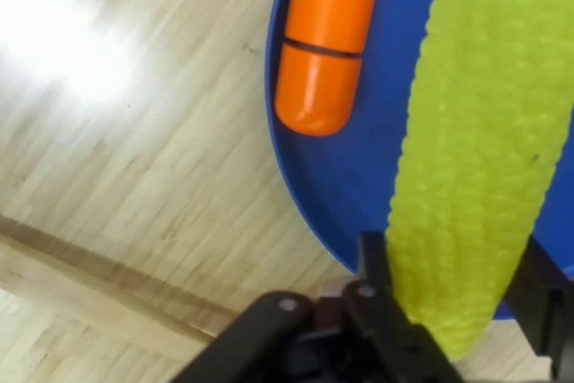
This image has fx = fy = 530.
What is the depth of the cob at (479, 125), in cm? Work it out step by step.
Physical size ≈ 4.1 cm
Opposite edges: (409, 99), (560, 156)
Size in the image = √((560 - 409)² + (156 - 99)²) = 161 px
Distance from the camera = focal length · physical size / size in the image = 530 · 4.1 / 161 = 13.5 cm
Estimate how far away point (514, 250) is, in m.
0.146
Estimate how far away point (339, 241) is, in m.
0.256
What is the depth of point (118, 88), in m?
0.226
